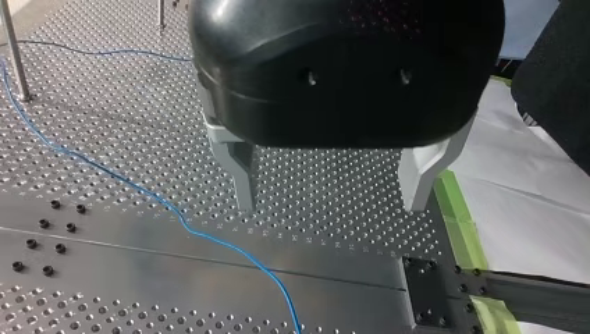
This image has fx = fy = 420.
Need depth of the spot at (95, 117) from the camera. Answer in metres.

0.644 metres.

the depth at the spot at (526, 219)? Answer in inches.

28.1 inches.

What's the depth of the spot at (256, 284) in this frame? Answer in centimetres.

50.1 centimetres.

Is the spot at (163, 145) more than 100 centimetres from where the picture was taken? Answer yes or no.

No.

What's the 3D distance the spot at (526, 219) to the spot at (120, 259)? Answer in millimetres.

629 millimetres.

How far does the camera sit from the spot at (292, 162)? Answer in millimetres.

676 millimetres.

